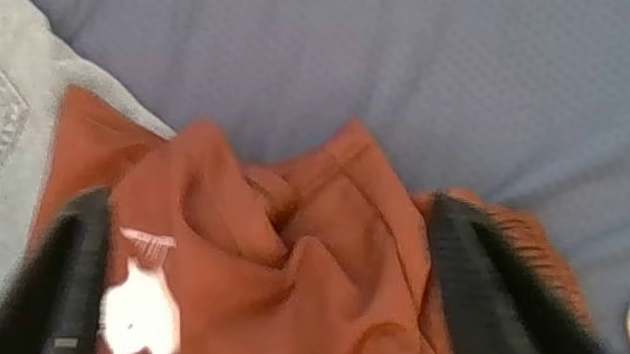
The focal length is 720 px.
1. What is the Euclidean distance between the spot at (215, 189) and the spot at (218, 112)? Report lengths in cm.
approximately 10.0 centimeters
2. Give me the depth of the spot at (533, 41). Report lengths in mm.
approximately 491 millimeters
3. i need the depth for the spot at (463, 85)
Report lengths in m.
approximately 0.487 meters
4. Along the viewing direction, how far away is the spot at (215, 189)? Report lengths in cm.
approximately 40.6 centimeters
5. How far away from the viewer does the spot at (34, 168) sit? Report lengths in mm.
approximately 455 millimeters
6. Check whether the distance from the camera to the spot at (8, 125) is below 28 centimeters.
no
